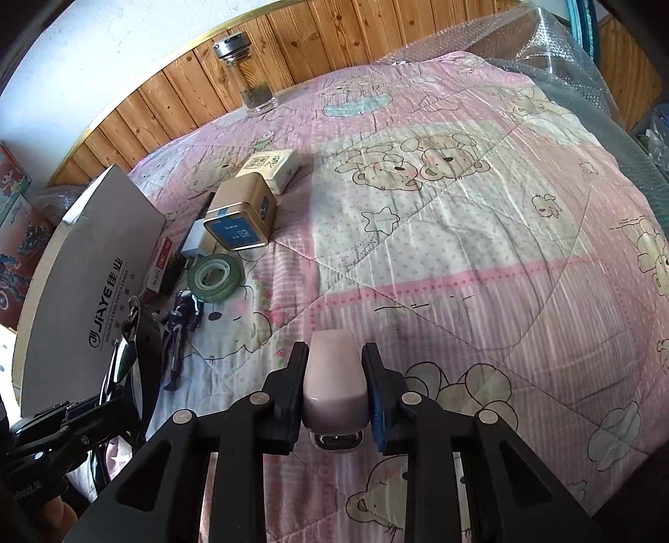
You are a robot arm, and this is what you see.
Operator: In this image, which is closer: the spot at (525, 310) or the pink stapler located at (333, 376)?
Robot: the pink stapler located at (333, 376)
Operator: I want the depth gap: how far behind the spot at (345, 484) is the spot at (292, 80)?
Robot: The spot at (292, 80) is 34 cm farther back.
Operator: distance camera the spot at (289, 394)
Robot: Roughly 8 cm from the viewpoint.
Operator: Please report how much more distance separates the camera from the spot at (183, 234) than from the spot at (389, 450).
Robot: About 20 cm further away.
